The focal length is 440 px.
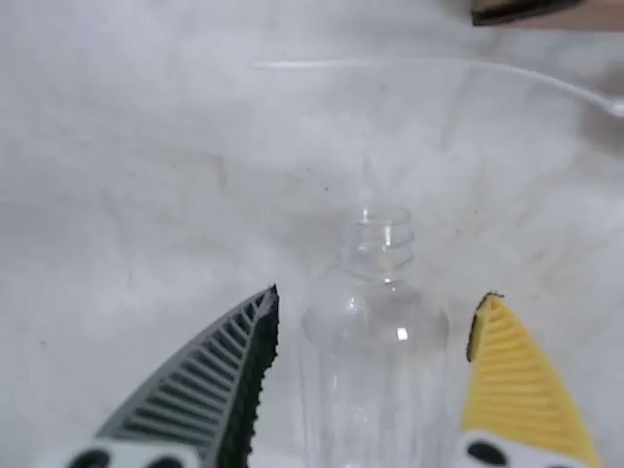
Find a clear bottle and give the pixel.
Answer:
(375,323)

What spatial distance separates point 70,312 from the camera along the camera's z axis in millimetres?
144

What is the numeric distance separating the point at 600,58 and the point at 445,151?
0.153ft

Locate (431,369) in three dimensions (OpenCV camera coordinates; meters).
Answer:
(0.041, 0.046, 0.151)

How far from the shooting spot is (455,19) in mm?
115

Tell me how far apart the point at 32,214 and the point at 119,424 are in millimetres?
83

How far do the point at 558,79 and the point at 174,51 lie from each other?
10.4 centimetres

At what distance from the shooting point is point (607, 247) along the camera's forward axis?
0.450 feet

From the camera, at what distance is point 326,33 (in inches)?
4.57

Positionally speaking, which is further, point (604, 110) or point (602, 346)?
point (602, 346)

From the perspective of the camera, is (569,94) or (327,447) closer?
(569,94)

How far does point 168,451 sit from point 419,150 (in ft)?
0.32

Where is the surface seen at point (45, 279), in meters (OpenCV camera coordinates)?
(-0.085, 0.014, 0.140)

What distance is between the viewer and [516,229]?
0.441 ft

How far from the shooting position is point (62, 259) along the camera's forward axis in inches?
5.42

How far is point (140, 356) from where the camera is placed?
15.0 cm

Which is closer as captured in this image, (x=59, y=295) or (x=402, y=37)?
(x=402, y=37)

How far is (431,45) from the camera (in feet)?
0.38
